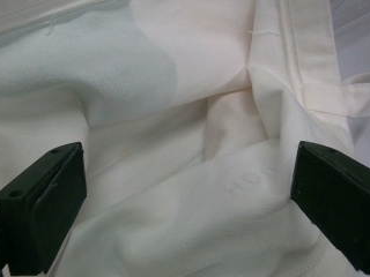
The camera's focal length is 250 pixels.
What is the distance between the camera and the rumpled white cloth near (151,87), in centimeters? Its depth is about 15.3cm.
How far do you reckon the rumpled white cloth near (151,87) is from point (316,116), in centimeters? Best guess: 10.6cm.
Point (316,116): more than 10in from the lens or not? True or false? false
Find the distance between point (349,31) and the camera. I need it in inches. The depth is 13.4in.
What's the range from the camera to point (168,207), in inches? Close to 5.4in.
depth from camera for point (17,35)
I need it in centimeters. Somewhere near 12.6cm.
